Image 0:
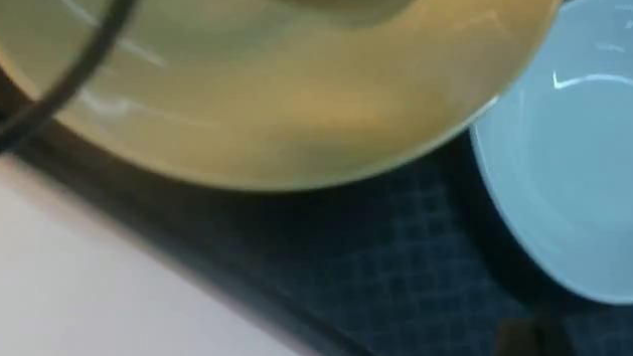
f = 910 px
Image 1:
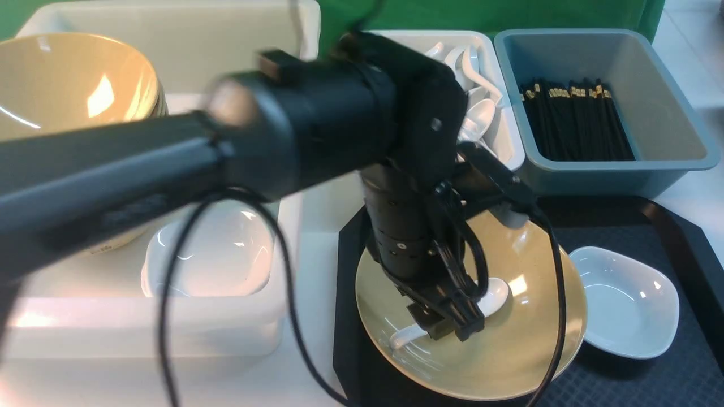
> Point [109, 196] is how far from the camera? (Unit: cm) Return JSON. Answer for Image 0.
{"value_cm": 38.9}
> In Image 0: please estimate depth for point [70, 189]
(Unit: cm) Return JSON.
{"value_cm": 39.1}
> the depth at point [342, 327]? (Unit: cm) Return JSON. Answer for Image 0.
{"value_cm": 37.7}
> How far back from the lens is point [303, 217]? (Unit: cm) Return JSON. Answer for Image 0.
{"value_cm": 38.8}
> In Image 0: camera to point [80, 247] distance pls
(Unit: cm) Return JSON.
{"value_cm": 38.8}
